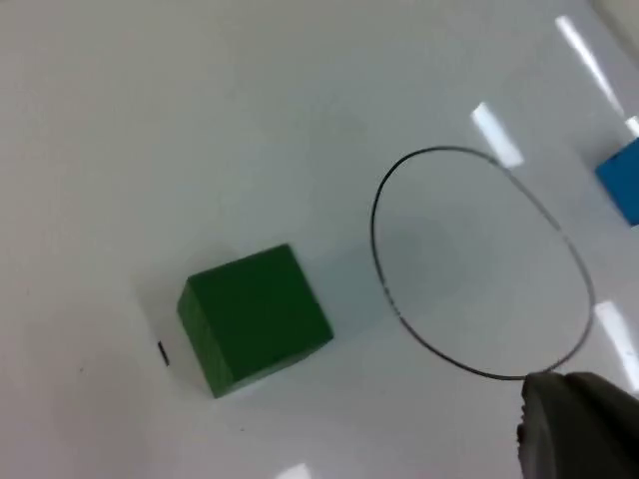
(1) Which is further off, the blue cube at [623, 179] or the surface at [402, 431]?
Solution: the blue cube at [623, 179]
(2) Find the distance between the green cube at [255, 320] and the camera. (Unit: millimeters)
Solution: roughly 258mm
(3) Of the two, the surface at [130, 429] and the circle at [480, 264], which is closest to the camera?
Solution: the surface at [130, 429]
